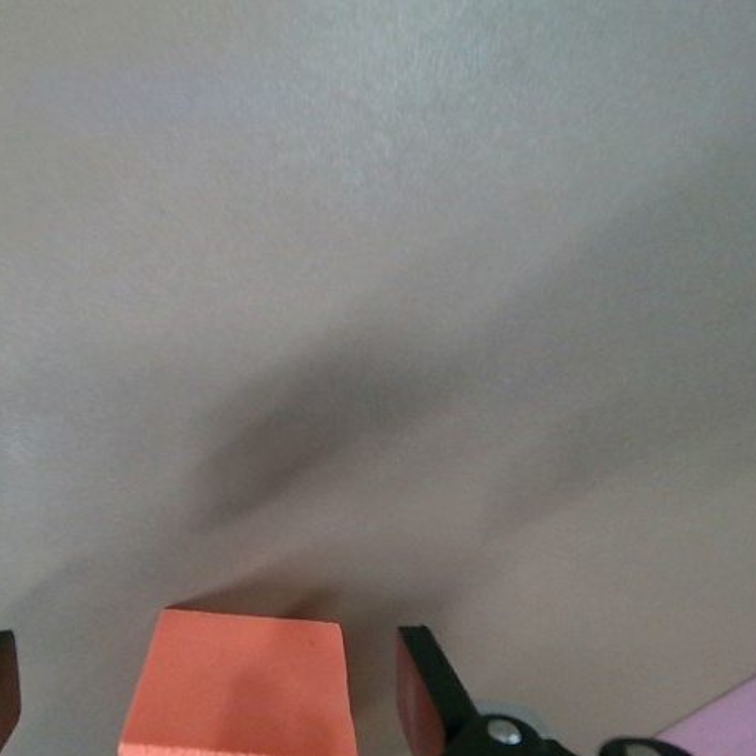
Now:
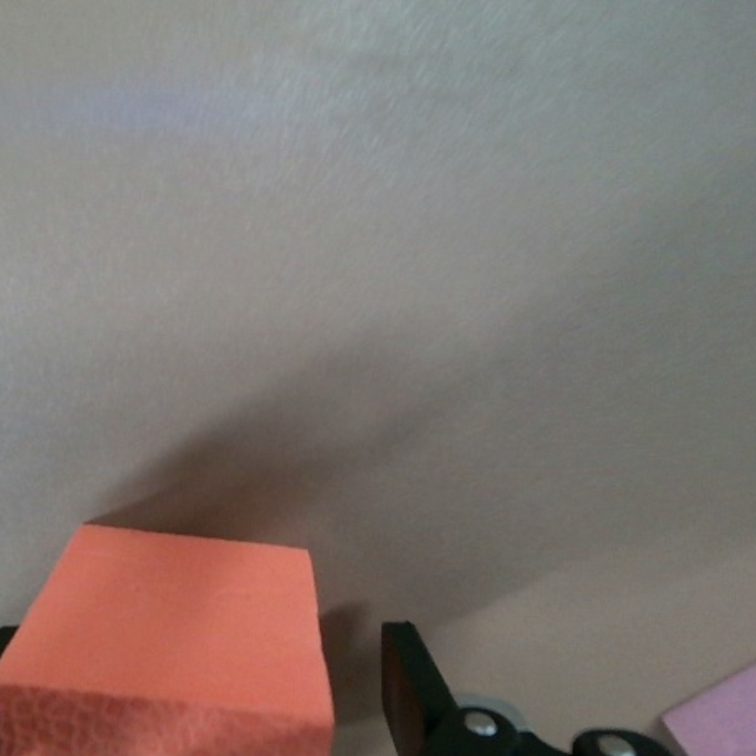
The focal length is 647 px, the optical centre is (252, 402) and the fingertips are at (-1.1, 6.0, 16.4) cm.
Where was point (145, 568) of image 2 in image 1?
[216, 646]
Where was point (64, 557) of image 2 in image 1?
[155, 638]
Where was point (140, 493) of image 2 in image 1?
[207, 578]
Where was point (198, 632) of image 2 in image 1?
[259, 695]
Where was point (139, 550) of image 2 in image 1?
[209, 630]
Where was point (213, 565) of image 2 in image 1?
[267, 641]
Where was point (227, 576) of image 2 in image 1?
[278, 651]
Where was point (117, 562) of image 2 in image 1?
[194, 641]
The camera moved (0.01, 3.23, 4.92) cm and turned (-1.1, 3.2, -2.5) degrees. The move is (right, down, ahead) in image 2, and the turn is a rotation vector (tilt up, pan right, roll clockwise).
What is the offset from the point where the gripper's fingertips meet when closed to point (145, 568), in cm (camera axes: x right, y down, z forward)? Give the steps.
Same point in image 1: (216, 646)
Lens distortion: small
Corrected for the turn = (216, 646) rotated by (1.1, -3.2, 2.5) degrees = (170, 631)
Parallax in y = 631 - 568 = 63 px
Pixels from centre = 631 - 402 = 229 px
Depth = (focal length * move down - pixels from centre * move ahead) / parallax = (647 * 3.23 - 229 * 4.92) / 63 = (2089.81 - 1126.68) / 63 = 963.13 / 63 = 15.3 cm
Right of the camera = (x - centre x) * depth / focal length = (145 - 252) * 15.3 / 647 = -2.5 cm
Down from the camera = (y - centre y) * depth / focal length = (568 - 402) * 15.3 / 647 = 3.9 cm
From the fingertips = (right, down, depth) - fingertips = (-2.5, 3.9, 15.3) - (-1.1, 6.0, 16.4) = (-1.4, -2.1, -1.1) cm
Between the fingers? no
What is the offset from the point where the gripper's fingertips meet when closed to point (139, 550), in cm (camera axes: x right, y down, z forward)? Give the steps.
Same point in image 1: (209, 630)
Lens distortion: small
Corrected for the turn = (209, 630) rotated by (1.1, -3.2, 2.5) degrees = (163, 615)
Parallax in y = 615 - 550 = 65 px
Pixels from centre = 615 - 402 = 213 px
Depth = (focal length * move down - pixels from centre * move ahead) / parallax = (647 * 3.23 - 213 * 4.92) / 65 = (2089.81 - 1047.96) / 65 = 1041.85 / 65 = 16.0 cm
Right of the camera = (x - centre x) * depth / focal length = (139 - 252) * 16.0 / 647 = -2.8 cm
Down from the camera = (y - centre y) * depth / focal length = (550 - 402) * 16.0 / 647 = 3.7 cm
From the fingertips = (right, down, depth) - fingertips = (-2.8, 3.7, 16.0) - (-1.1, 6.0, 16.4) = (-1.7, -2.3, -0.4) cm
Between the fingers? no
